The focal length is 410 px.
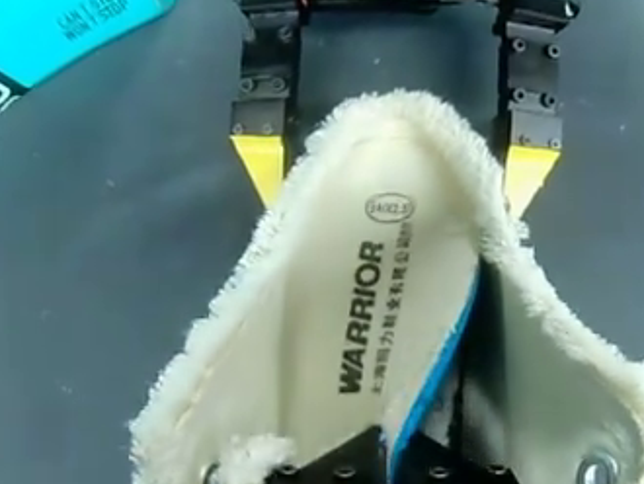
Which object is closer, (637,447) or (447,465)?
(637,447)

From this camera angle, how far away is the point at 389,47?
0.642 ft

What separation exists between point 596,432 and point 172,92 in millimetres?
235

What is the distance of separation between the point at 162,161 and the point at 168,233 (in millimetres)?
40

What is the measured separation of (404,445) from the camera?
9.1 cm

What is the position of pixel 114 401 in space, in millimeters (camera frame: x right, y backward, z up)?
(-101, -168, -71)

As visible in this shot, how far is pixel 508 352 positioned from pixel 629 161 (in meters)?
0.138

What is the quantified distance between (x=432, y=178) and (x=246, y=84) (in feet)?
0.252

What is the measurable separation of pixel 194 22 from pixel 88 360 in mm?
200

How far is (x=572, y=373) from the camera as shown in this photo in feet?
0.246

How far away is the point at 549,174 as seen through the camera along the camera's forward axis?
0.540ft

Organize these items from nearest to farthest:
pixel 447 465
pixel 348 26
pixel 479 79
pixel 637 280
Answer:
pixel 447 465, pixel 637 280, pixel 479 79, pixel 348 26

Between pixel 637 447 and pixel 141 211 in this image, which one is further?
pixel 141 211

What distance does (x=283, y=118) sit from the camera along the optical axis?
0.145 m

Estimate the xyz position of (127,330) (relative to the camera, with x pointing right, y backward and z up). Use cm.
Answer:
(-9.2, -17.5, -3.9)

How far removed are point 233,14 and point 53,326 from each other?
20.1 cm

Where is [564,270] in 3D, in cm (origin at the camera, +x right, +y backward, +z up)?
(10.2, -15.2, -1.0)

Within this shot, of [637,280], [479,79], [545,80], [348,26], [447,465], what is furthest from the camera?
[348,26]

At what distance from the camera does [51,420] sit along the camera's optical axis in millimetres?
170

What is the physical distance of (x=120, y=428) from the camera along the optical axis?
0.537 ft

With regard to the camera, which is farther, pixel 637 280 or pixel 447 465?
pixel 637 280

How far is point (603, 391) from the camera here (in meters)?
0.065

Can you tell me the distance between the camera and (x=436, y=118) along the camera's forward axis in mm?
130
